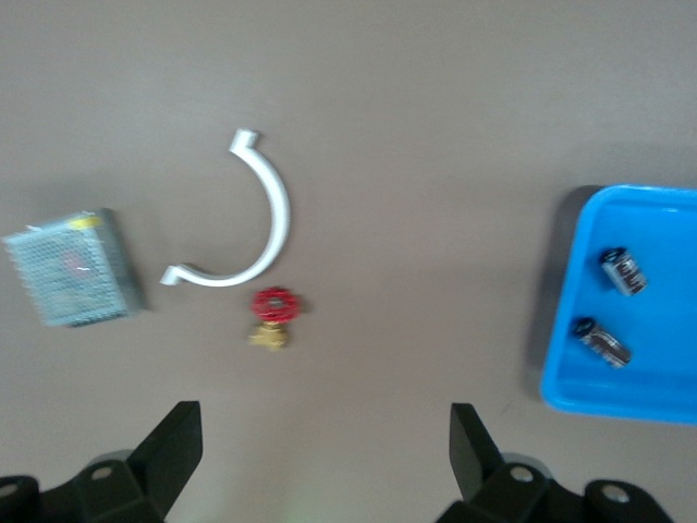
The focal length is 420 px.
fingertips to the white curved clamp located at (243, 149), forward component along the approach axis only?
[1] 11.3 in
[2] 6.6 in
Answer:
1
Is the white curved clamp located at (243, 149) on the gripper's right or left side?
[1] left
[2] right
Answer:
1
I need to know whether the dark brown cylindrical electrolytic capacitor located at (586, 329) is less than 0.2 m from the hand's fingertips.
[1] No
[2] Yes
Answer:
1
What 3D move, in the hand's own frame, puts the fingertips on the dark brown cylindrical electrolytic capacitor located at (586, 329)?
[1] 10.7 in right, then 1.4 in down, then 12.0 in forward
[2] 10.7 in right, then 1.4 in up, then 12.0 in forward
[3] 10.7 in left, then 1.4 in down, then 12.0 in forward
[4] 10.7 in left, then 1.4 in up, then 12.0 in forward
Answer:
1
